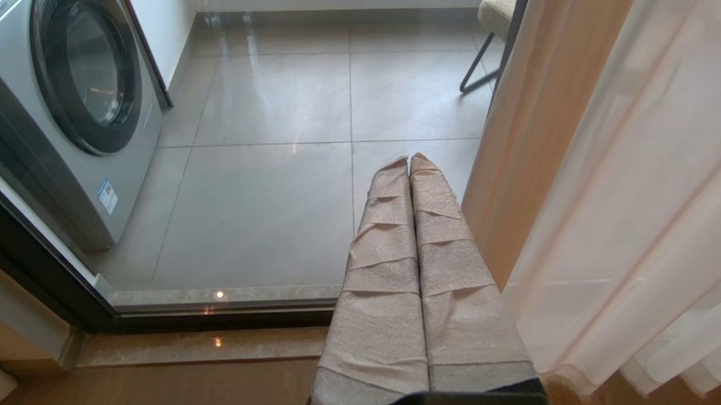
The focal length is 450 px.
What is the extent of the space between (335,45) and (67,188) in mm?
1184

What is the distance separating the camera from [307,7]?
75.53 inches

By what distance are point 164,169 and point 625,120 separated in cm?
139.6

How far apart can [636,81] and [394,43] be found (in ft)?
5.173

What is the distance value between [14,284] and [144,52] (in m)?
0.799

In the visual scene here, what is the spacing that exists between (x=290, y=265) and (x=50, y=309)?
57.4 cm

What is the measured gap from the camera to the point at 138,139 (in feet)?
4.576

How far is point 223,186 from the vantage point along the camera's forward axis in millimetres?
1466

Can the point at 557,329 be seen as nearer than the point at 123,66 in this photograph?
Yes

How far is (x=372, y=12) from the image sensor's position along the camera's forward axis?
1935mm

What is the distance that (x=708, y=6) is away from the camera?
381 mm

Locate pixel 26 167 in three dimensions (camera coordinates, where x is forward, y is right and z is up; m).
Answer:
(1.011, -0.742, 0.078)

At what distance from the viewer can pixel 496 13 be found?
1400 millimetres

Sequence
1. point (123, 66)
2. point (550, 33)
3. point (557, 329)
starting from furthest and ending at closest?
point (123, 66) → point (557, 329) → point (550, 33)

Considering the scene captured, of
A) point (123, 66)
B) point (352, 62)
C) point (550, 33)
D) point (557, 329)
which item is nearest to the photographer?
point (550, 33)

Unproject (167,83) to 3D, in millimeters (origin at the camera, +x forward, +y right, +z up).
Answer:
(1629, -696, 429)

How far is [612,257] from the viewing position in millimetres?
681

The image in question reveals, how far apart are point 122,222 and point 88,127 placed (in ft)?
1.077

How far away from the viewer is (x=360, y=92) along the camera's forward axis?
5.645 feet

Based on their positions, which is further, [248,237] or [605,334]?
[248,237]

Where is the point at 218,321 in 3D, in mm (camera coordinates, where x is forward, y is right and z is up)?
(1169, -364, -309)

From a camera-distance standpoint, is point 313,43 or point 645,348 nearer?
point 645,348

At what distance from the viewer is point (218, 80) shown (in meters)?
1.775
